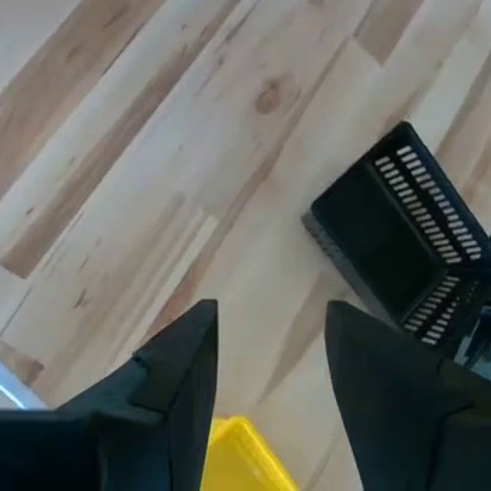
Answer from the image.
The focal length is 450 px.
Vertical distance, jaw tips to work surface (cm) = 23.7
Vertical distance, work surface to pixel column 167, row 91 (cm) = 0.0
